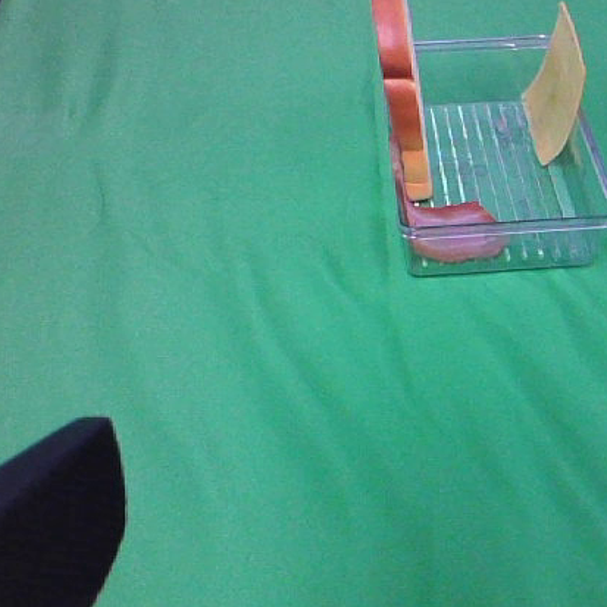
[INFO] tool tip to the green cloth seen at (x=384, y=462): 268 mm
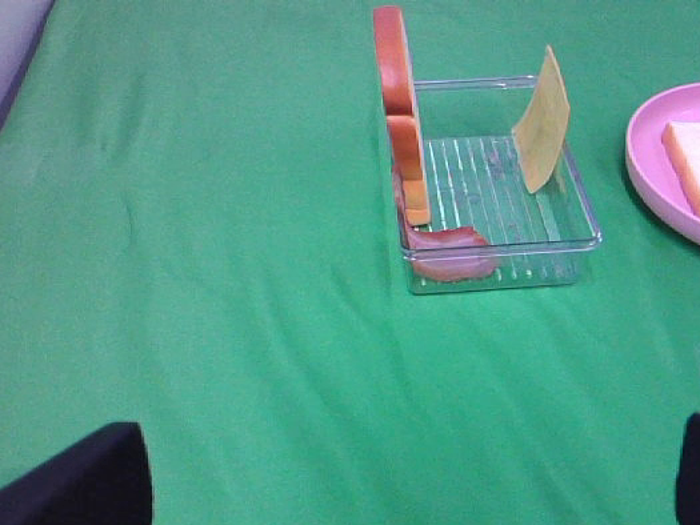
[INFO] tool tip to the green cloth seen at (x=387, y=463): 268 mm
